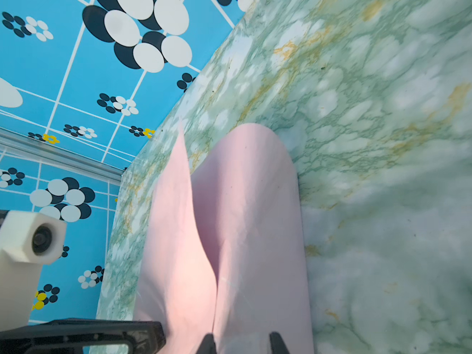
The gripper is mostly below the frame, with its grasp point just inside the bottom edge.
claw alignment to the paper at (248, 223): 6 millimetres right, 24 millimetres up.
